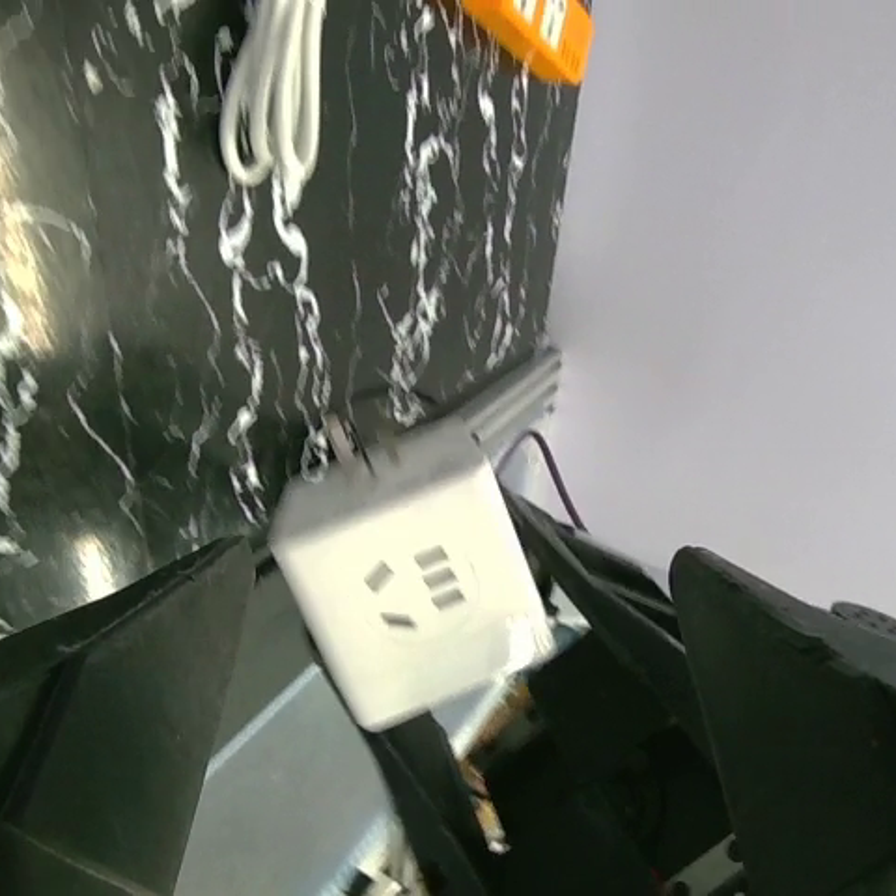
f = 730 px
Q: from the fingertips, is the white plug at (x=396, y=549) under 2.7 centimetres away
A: no
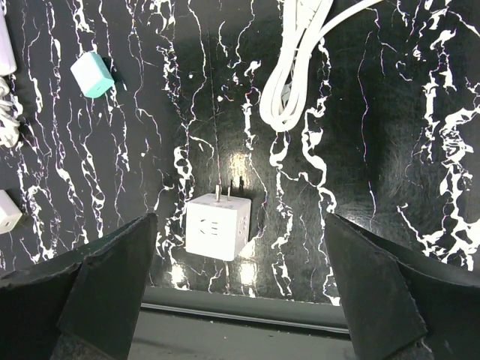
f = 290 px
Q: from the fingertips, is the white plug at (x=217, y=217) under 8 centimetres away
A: no
